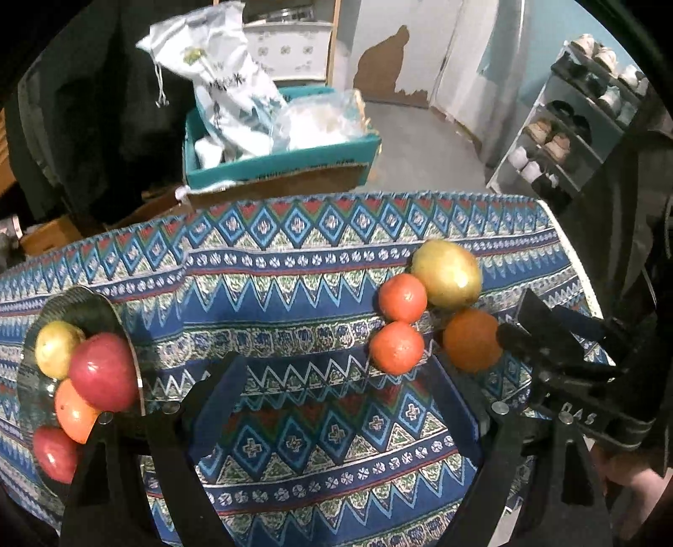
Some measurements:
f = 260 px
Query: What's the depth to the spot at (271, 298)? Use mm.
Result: The spot at (271, 298) sits about 229 mm away.
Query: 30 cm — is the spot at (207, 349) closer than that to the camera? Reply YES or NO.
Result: YES
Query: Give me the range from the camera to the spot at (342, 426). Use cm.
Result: I'd say 19.1 cm.
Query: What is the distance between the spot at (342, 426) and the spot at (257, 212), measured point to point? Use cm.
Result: Somewhere around 22.5 cm.
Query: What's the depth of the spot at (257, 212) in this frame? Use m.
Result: It's about 0.261 m away.
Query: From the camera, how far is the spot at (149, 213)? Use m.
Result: Looks like 0.548 m.
